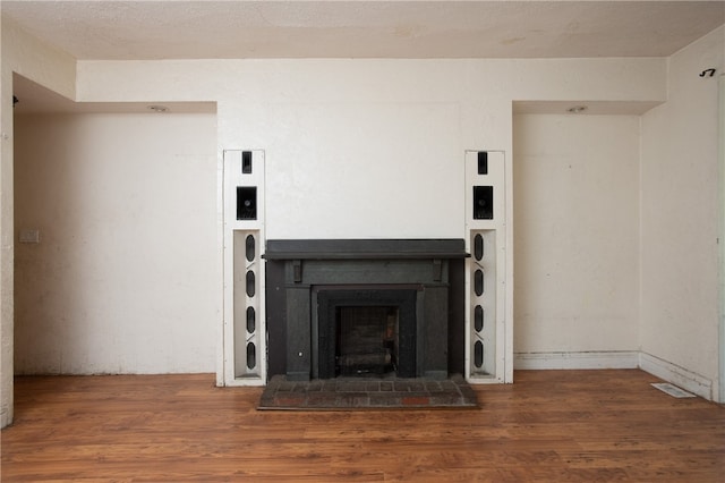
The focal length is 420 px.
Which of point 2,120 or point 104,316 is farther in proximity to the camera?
point 104,316

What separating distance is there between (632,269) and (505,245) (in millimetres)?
1276

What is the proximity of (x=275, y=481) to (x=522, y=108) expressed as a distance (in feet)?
10.3

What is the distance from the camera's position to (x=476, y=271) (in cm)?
333

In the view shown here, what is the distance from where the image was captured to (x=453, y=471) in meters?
2.05

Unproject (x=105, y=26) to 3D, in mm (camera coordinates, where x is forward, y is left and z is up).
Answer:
(2664, 1638, 1370)

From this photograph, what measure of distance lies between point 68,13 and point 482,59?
9.04 ft

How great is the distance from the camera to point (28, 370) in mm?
3484

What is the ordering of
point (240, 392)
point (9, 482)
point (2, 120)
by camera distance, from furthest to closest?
point (240, 392), point (2, 120), point (9, 482)

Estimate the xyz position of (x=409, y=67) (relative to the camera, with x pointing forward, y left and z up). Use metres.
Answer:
(3.16, -0.36, 1.32)

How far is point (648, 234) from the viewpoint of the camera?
346cm

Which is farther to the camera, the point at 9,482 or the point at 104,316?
the point at 104,316

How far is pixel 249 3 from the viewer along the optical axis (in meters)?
2.42

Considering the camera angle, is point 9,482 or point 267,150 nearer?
point 9,482

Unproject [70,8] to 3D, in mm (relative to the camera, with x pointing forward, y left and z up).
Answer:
(2455, 1716, 1369)

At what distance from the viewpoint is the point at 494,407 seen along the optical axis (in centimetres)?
278

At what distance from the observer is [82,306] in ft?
11.5

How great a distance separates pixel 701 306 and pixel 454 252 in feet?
5.78

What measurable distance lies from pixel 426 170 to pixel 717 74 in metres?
2.02

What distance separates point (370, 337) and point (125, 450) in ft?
5.67

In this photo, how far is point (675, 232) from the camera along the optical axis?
3.17 meters

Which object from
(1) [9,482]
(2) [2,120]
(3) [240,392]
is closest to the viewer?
(1) [9,482]

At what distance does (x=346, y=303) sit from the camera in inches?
125
